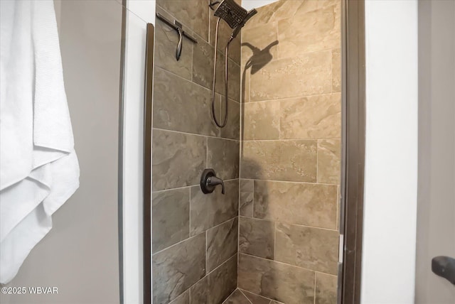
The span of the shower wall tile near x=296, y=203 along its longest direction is 0.6 meters.
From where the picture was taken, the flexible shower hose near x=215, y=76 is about 1.5 meters away.
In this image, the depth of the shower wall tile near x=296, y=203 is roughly 1.6 meters.
